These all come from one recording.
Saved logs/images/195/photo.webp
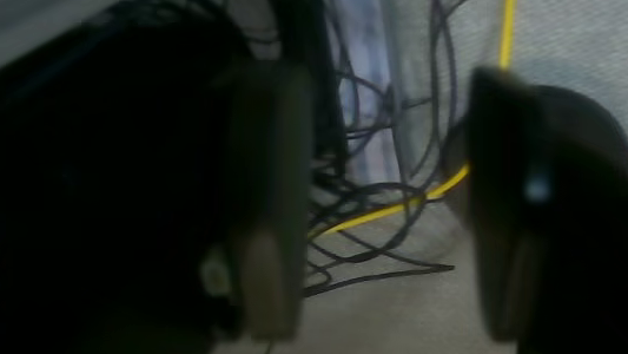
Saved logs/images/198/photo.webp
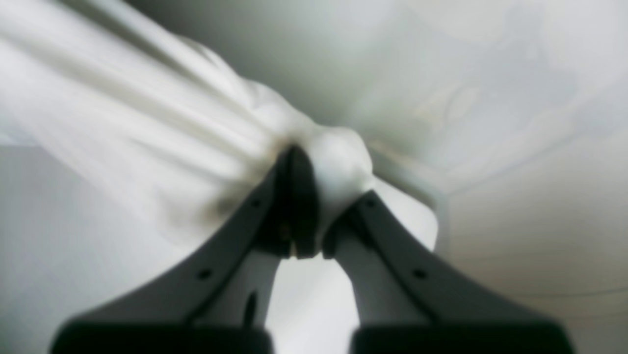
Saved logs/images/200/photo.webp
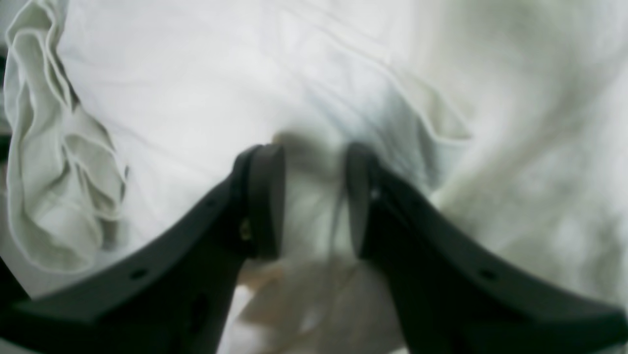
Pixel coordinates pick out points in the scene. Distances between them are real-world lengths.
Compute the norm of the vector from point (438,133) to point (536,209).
I'd say 1.8 inches.
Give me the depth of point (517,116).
4.0 inches from the camera.
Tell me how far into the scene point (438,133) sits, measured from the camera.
About 4.0 inches.
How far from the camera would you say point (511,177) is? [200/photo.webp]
Around 4.0 inches.
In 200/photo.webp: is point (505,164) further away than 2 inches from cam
yes
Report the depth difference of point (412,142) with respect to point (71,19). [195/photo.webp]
Estimated 18.3 inches.
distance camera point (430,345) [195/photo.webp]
Point (430,345) sits about 34.8 inches away.
